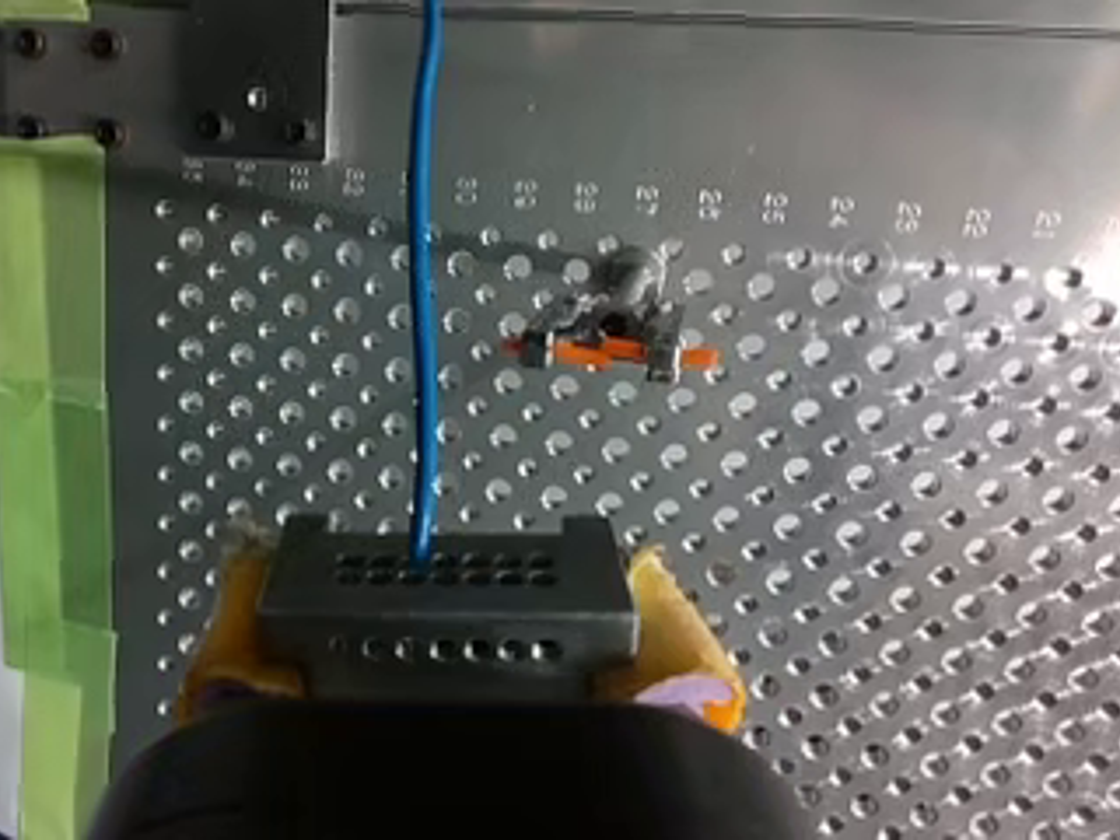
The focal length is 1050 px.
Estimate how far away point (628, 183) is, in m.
0.346
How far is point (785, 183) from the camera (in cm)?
33.6
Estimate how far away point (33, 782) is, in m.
0.459
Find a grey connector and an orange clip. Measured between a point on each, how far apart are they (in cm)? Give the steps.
Grey connector: pixel (446, 593), depth ≈ 12.6 cm
Orange clip: pixel (610, 344), depth ≈ 20.4 cm
Gap in the image plane ≈ 5.0 cm
Depth gap = 20.4 - 12.6 = 7.8 cm
Total distance = sqrt(gap in the image plane^2 + depth gap^2) = sqrt(5.0^2 + 7.8^2) = 9.3 cm
